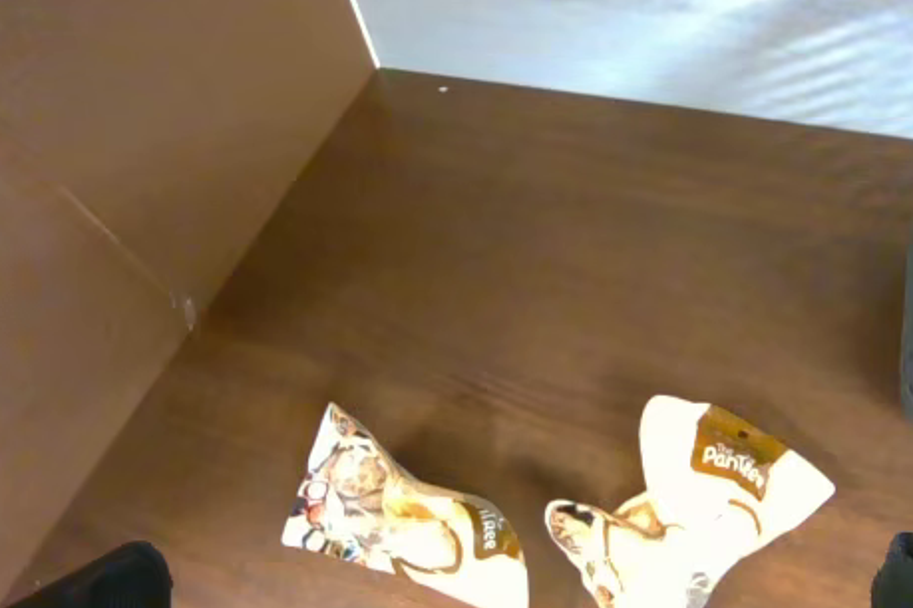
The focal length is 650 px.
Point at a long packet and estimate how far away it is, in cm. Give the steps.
Pixel: (738, 487)
Endpoints: (597, 605), (753, 427)
Size in pixels = √((753 - 597)² + (605 - 427)²) = 237 px
Actual size ≈ 17.6 cm
Depth = focal length · actual size / size in pixels = 650 · 17.6 / 237 = 48.3 cm
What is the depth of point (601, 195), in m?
0.690
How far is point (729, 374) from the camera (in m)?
0.566
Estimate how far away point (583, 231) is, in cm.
66.9
